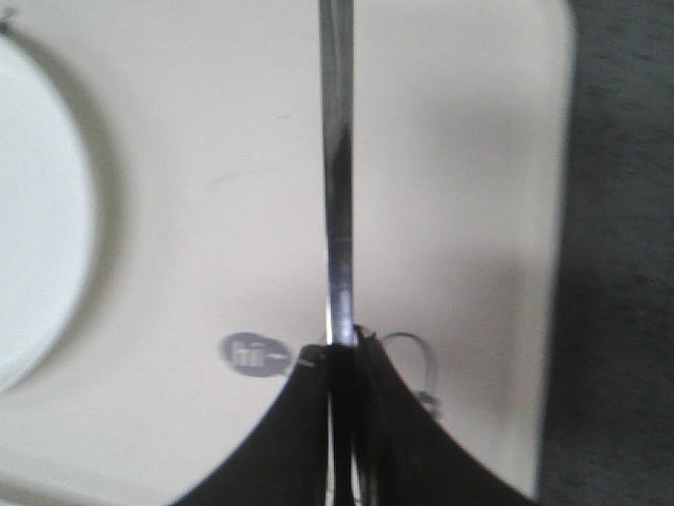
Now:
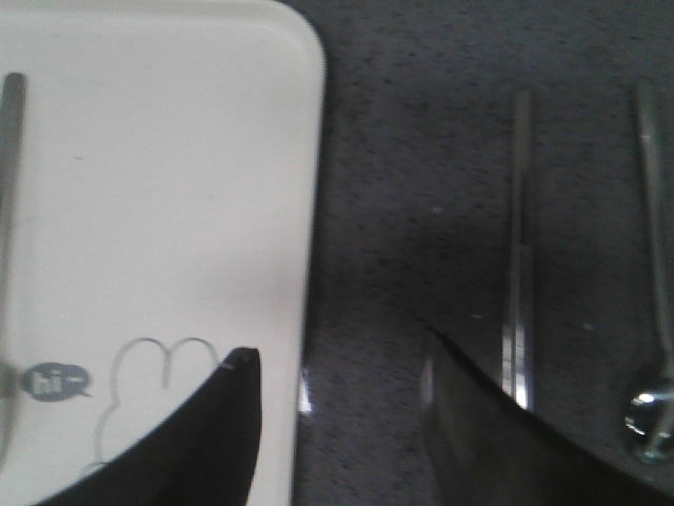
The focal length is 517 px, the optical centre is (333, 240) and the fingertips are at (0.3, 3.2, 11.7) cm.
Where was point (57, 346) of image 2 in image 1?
[257, 315]
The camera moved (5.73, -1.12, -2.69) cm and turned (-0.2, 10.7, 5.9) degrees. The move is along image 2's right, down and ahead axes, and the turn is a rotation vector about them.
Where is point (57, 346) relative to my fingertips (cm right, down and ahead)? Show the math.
Match in image 1: (257, 315)
Lens distortion: small
Corrected for the turn = (257, 315) rotated by (0.2, -10.7, -5.9) degrees = (163, 329)
Shift in x = 163 - 57 = 106 px
Pixels from centre = 163 - 333 = -170 px
Depth = (focal length · move right - pixels from centre · move ahead) / shift = (517 · 5.73 - (-170) · (-2.69)) / 106 = (2962.41 - 457.3) / 106 = 2505.11 / 106 = 23.6 cm
Right of the camera = (x - centre x) · depth / focal length = (57 - 333) · 23.6 / 517 = -12.6 cm
Down from the camera = (y - centre y) · depth / focal length = (346 - 240) · 23.6 / 517 = 4.8 cm
Offset = (right, down, depth) - fingertips = (-12.6, 4.8, 23.6) - (0.3, 3.2, 11.7) = (-12.9, 1.6, 11.9) cm
If I closed now, would that point be between the fingertips? no
